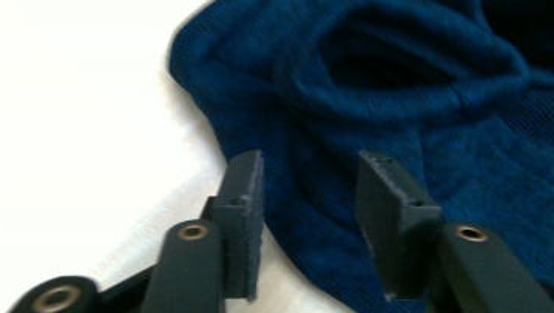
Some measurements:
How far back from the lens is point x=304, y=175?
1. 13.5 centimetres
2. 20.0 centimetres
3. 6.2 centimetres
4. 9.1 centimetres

1. 13.5 centimetres

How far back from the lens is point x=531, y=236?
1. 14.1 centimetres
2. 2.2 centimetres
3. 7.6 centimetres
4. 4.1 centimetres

1. 14.1 centimetres

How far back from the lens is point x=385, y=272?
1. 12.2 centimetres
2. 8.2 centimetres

2. 8.2 centimetres

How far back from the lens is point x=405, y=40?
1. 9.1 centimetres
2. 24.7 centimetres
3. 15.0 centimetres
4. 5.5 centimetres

3. 15.0 centimetres

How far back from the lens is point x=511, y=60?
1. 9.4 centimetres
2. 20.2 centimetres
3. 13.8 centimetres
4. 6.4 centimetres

3. 13.8 centimetres

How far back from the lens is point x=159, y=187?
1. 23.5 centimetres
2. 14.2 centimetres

2. 14.2 centimetres

